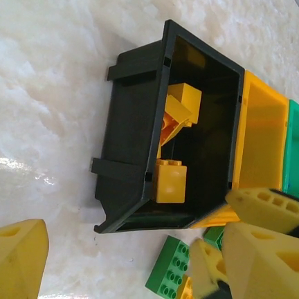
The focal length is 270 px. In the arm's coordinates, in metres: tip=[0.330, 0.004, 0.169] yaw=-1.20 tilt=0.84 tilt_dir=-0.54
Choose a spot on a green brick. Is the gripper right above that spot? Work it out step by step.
Green brick: at (171, 268)
Spot straight below the gripper: (3, 181)
Error right in the image ≈ 0.176 m
Error up in the image ≈ -0.113 m
Image right, in the arm's axes = (cos(yaw), sin(yaw)) = (cos(-1.20), sin(-1.20)) = (0.362, -0.932)
Image up, in the arm's axes = (-sin(yaw), cos(yaw)) = (0.932, 0.362)
Move = error right * image right + error up * image up = 0.176 * (0.362, -0.932) + (-0.113) * (0.932, 0.362) = (-0.042, -0.205) m
Target = tip + move = (0.330, 0.004) + (-0.042, -0.205) = (0.288, -0.201) m
Length of the move = sqrt((-0.042)^2 + (-0.205)^2) = 0.209 m
Lined up (within 0.02 m)? 0.209 >= 0.02, so no
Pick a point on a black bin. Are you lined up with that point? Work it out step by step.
Black bin: at (131, 126)
Spot straight below the gripper: (3, 181)
Error right in the image ≈ 0.088 m
Error up in the image ≈ 0.045 m
Image right, in the arm's axes = (cos(yaw), sin(yaw)) = (cos(-1.20), sin(-1.20)) = (0.362, -0.932)
Image up, in the arm's axes = (-sin(yaw), cos(yaw)) = (0.932, 0.362)
Move = error right * image right + error up * image up = 0.088 * (0.362, -0.932) + 0.045 * (0.932, 0.362) = (0.074, -0.066) m
Target = tip + move = (0.330, 0.004) + (0.074, -0.066) = (0.404, -0.062) m
Length of the move = sqrt(0.074^2 + (-0.066)^2) = 0.099 m
Lined up (within 0.02 m)? 0.099 >= 0.02, so no
